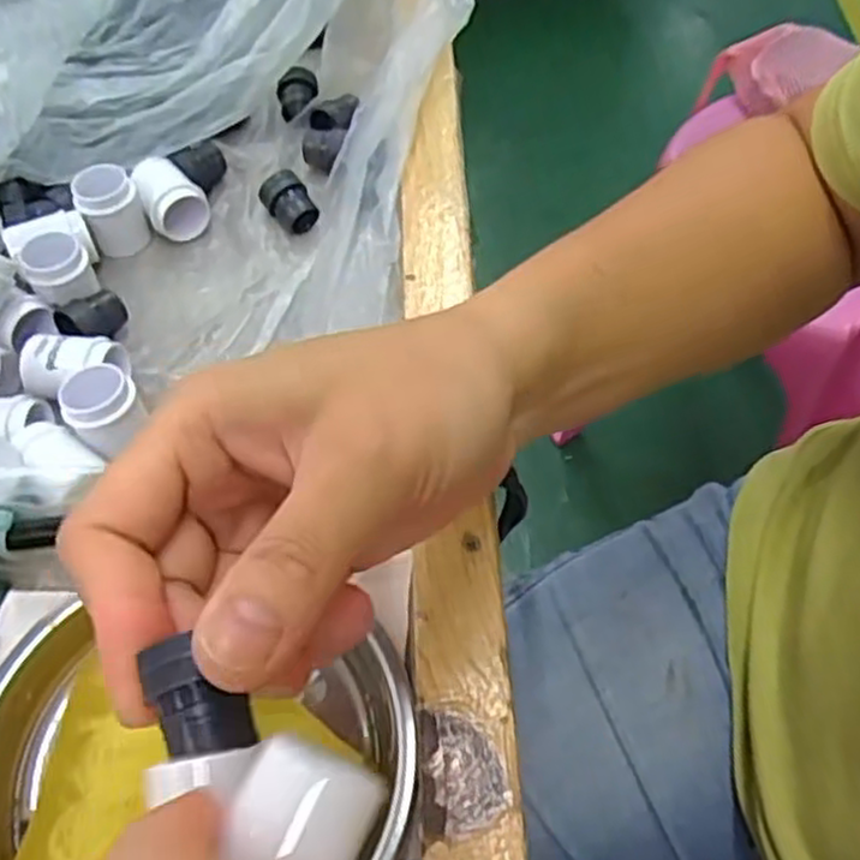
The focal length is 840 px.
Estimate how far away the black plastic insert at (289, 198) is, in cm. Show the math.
Edge pixels: (270, 175), (309, 231)
Actual size: about 3.1 cm
Size in the image = sqrt((309 - 270)^2 + (231 - 175)^2) = 68 px
Depth = focal length * actual size / size in the image = 840 * 3.1 / 68 = 38.3 cm
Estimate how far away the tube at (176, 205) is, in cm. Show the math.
Edge pixels: (154, 157), (190, 242)
Actual size: about 4.3 cm
Size in the image = sqrt((190 - 154)^2 + (242 - 157)^2) = 92 px
Depth = focal length * actual size / size in the image = 840 * 4.3 / 92 = 39.3 cm
